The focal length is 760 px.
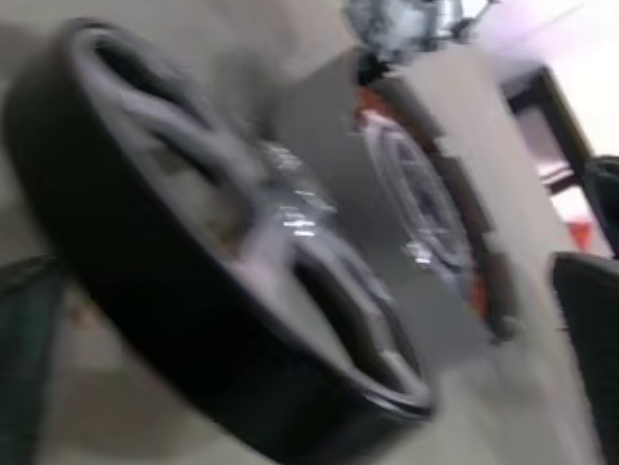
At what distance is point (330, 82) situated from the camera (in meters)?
0.219

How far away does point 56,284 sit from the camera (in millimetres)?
99

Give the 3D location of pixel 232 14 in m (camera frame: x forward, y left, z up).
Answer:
(0.255, 0.026, 0.074)

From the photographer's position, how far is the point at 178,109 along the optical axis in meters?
0.125

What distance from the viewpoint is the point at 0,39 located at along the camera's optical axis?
14.3 cm

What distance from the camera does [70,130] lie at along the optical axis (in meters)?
0.093

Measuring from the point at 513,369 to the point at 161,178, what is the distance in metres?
0.295

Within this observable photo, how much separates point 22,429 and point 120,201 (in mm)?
29

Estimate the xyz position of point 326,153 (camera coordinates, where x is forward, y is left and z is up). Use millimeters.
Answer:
(202, -5, 21)

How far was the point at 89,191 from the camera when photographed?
0.090m

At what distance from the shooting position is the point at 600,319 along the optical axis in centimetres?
9.5

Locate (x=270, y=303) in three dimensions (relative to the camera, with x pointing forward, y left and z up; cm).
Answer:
(9.1, 0.5, -0.9)

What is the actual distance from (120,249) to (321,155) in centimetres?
11.9

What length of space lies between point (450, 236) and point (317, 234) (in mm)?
99

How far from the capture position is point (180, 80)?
0.131 metres

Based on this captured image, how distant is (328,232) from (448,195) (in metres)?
0.113

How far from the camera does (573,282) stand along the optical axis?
0.336 feet

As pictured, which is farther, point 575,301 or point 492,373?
point 492,373

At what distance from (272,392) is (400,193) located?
119 millimetres
